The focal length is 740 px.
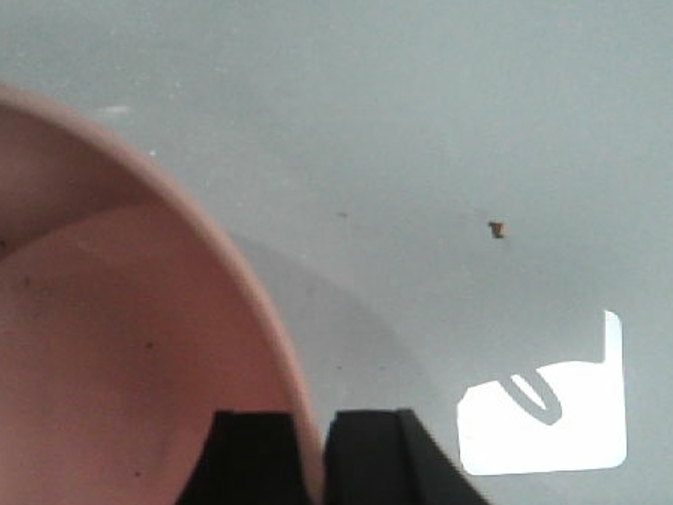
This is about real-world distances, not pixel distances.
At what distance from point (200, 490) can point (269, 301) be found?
0.237ft

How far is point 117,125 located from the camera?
6.53 inches

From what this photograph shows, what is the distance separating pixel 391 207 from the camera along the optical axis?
164mm

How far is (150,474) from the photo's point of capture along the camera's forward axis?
0.159m

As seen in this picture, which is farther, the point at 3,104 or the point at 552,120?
the point at 552,120

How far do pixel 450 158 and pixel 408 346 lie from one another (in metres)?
0.043

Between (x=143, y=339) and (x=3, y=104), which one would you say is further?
(x=143, y=339)

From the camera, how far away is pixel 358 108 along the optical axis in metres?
0.162

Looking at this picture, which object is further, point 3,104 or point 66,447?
point 66,447

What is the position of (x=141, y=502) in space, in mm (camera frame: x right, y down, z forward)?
(-42, 54, 158)

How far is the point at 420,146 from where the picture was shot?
162mm

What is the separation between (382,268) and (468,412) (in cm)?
3.8

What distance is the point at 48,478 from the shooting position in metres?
0.160

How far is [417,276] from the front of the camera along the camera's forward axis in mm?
166

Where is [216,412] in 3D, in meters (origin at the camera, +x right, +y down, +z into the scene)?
(-0.018, 0.024, 0.108)

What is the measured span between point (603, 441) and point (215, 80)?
118 millimetres

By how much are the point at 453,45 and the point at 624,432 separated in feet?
0.305

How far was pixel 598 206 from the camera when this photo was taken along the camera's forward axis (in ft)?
0.532

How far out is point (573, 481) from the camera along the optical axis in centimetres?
17.1

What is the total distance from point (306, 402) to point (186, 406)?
0.085 ft

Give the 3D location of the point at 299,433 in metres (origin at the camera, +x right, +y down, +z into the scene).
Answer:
(-0.005, 0.025, 0.103)
